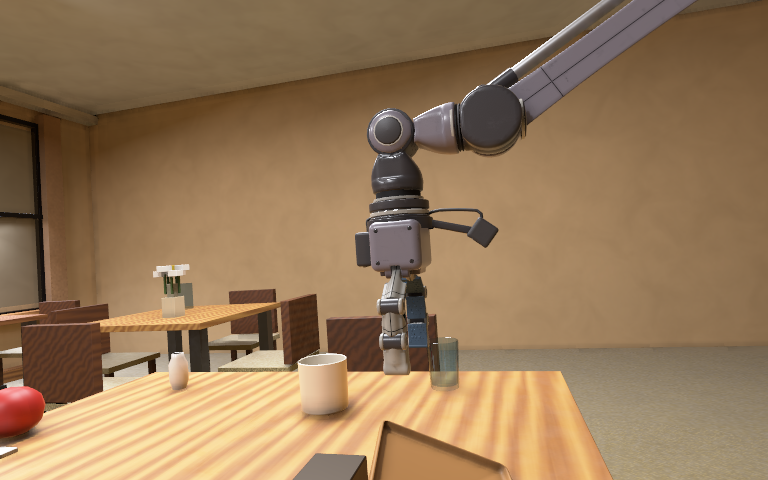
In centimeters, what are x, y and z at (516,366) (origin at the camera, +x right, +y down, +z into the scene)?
(112.9, 107.8, 388.5)

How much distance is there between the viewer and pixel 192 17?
369.8cm

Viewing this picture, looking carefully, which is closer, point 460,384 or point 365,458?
point 365,458

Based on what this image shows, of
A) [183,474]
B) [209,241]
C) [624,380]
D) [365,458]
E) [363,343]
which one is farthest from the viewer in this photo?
[209,241]

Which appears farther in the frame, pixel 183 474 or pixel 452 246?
pixel 452 246

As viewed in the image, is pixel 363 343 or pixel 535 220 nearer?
pixel 363 343

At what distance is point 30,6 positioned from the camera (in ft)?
11.151

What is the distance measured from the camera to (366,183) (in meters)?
4.921

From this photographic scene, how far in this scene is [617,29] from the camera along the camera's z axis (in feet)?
1.445

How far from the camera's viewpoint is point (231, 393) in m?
1.043

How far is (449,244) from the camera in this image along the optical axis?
4.694m

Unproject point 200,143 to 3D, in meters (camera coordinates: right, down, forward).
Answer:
(-2.187, -1.150, 5.434)

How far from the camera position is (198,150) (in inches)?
214.16

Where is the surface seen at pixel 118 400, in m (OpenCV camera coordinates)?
(-0.610, 0.369, 1.048)

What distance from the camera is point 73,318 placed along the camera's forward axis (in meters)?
3.027

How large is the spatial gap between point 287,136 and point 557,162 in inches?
114.28

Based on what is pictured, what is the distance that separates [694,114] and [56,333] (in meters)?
5.053

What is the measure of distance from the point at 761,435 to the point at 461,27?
144.64 inches

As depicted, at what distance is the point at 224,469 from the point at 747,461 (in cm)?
240.2

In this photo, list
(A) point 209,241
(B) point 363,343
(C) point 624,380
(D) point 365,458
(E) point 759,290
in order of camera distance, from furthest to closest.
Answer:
(A) point 209,241
(E) point 759,290
(C) point 624,380
(B) point 363,343
(D) point 365,458

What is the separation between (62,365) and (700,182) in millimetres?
4928

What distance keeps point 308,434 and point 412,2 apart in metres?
3.711

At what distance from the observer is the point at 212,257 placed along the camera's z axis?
537.5 cm
